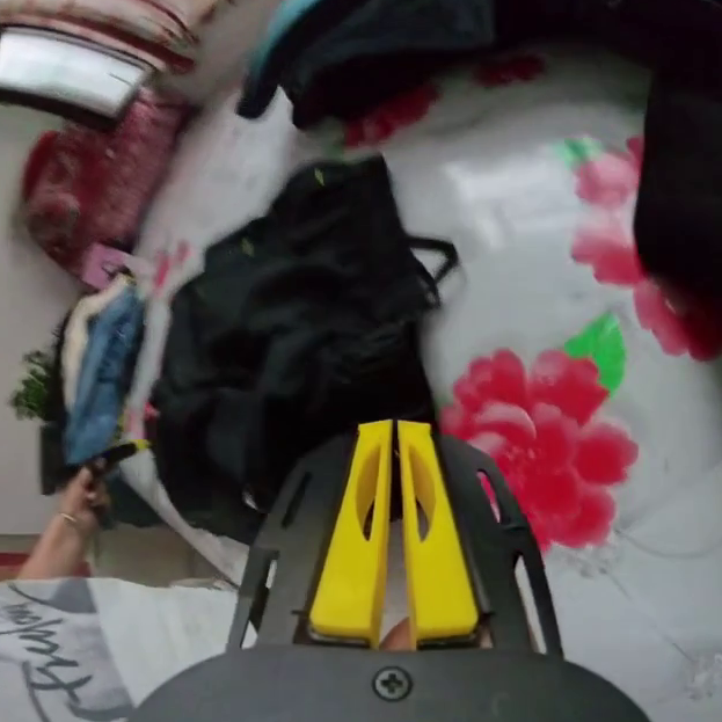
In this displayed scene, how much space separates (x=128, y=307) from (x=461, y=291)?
0.936m

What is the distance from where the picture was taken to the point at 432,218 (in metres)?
0.248

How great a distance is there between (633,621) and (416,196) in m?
0.333

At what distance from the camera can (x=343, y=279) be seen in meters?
0.277

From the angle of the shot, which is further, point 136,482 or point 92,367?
point 92,367

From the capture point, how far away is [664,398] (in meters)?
0.122

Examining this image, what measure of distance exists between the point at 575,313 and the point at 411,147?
22.7cm

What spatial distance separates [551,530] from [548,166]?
245 millimetres

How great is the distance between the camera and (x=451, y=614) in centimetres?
5.0

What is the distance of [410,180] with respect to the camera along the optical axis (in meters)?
0.275

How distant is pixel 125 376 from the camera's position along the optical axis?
740 mm

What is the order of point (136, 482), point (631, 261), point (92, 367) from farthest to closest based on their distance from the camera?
point (92, 367)
point (136, 482)
point (631, 261)

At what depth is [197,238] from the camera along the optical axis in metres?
0.611

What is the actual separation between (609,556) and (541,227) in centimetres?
20.2

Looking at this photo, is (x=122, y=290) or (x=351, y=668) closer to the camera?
(x=351, y=668)

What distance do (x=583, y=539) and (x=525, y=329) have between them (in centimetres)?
12.4

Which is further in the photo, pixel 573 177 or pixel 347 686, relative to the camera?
pixel 573 177

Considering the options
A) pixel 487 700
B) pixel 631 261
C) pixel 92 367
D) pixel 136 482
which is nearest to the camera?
pixel 487 700

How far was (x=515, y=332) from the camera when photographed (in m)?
0.186

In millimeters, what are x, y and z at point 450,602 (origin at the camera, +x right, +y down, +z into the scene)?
(18, 49, 53)

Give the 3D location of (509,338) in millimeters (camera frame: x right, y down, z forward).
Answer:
(89, -16, 187)

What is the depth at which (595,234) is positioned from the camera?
0.551ft

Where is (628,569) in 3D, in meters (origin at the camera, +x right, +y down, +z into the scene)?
(0.137, 0.097, 0.106)
